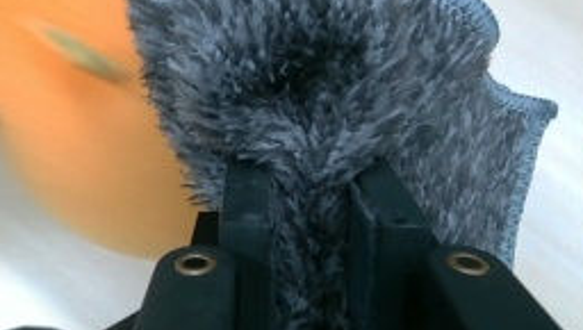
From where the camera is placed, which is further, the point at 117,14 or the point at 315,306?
the point at 117,14

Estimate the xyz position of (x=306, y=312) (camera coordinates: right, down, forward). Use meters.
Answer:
(0.003, 0.027, 0.091)

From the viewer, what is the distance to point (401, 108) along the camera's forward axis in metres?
0.094

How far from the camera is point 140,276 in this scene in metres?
0.215

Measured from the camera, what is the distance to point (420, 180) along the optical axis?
4.24 inches

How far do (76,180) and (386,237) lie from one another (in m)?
0.183

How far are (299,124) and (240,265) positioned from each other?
2.8cm

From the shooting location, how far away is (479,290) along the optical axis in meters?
0.066

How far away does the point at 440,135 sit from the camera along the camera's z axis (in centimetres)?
10.9

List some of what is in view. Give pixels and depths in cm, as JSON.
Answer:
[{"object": "grey fuzzy cloth", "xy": [326, 28], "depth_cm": 8.6}]

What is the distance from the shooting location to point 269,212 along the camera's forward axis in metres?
0.079

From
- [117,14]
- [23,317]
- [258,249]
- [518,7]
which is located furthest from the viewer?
[518,7]

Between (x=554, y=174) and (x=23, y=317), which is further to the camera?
(x=554, y=174)

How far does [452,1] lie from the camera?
99 mm

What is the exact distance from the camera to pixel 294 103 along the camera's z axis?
90 mm

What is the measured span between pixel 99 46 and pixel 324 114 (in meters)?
0.181

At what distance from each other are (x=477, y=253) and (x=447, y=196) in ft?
0.126

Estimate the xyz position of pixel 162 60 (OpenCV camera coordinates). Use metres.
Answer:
(-0.023, -0.019, 0.087)
